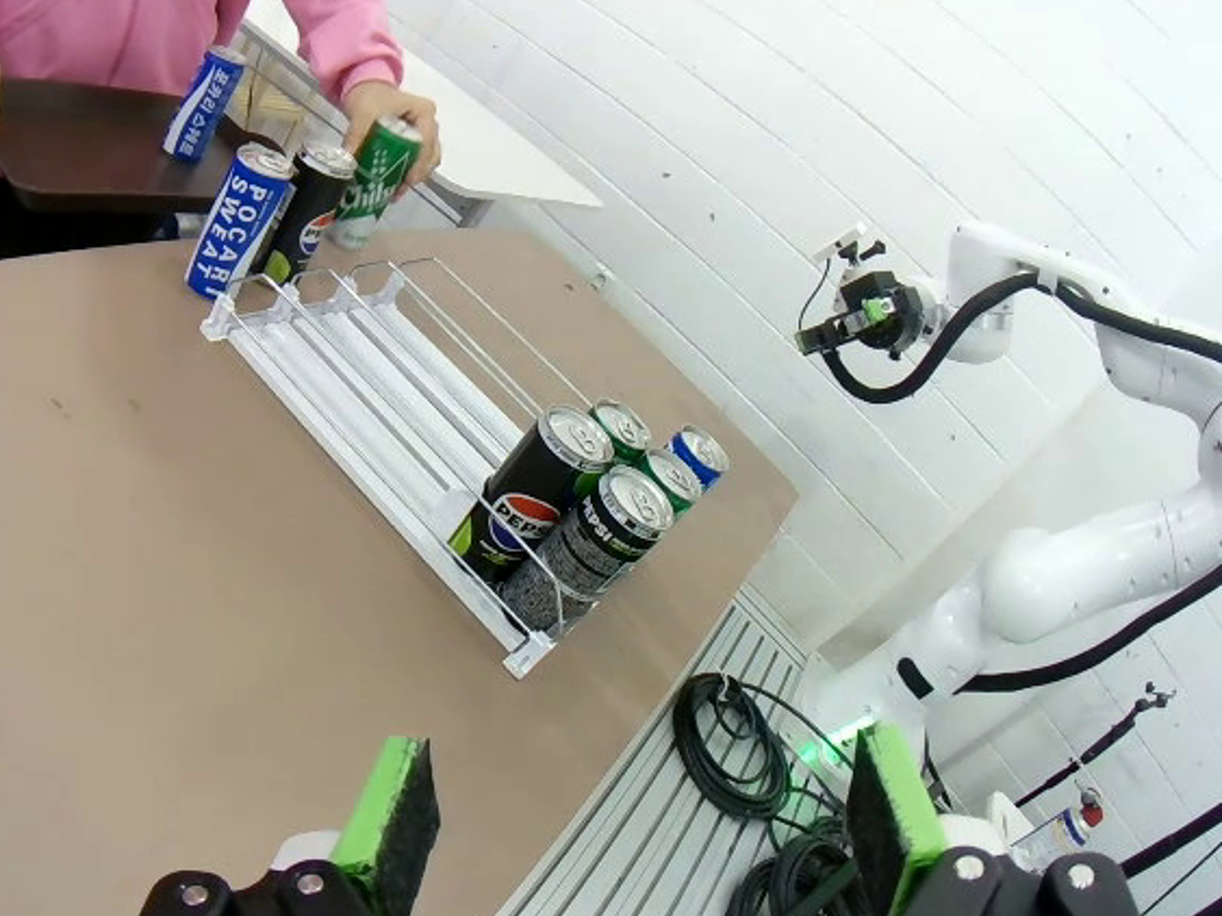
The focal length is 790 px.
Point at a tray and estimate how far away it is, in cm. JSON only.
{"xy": [77, 148], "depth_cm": 64.5}
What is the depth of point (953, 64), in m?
1.449
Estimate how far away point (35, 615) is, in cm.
36.4
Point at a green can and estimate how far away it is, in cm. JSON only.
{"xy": [389, 148], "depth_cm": 66.5}
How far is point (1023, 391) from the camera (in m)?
1.580
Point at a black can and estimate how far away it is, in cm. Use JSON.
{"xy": [558, 461], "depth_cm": 49.8}
